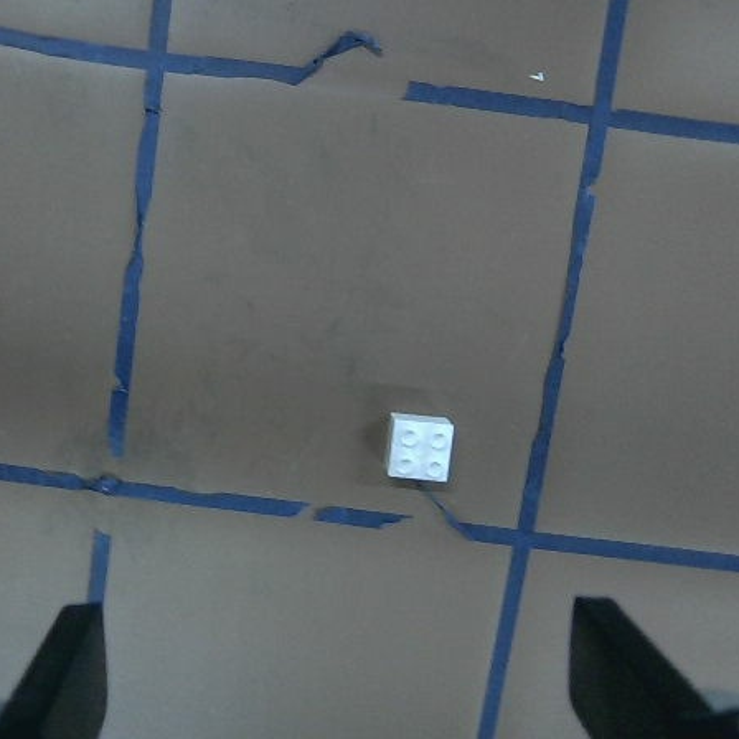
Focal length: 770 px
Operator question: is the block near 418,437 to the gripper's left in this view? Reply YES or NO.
NO.
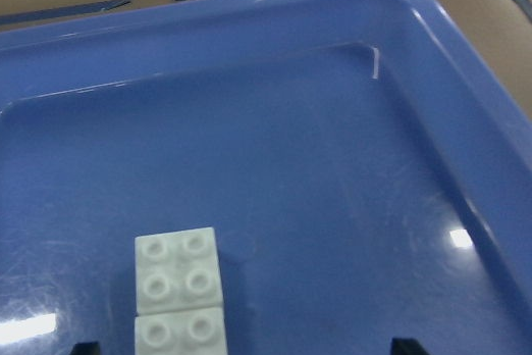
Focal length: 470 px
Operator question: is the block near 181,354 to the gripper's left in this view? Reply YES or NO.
YES.
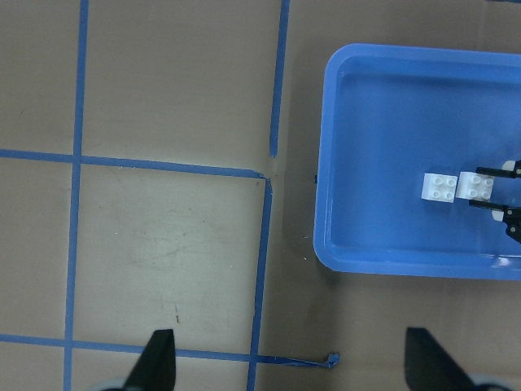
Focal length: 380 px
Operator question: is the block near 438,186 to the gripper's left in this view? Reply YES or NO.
NO.
